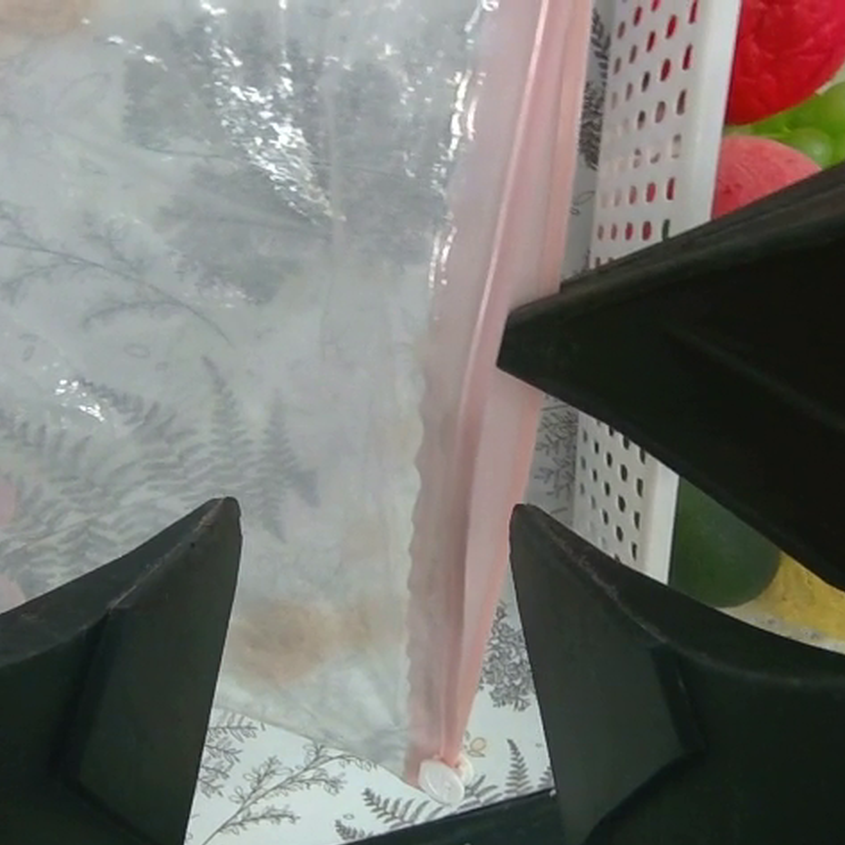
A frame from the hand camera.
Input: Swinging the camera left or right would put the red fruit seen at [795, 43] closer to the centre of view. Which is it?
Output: right
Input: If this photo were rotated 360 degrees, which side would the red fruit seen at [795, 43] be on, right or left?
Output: right
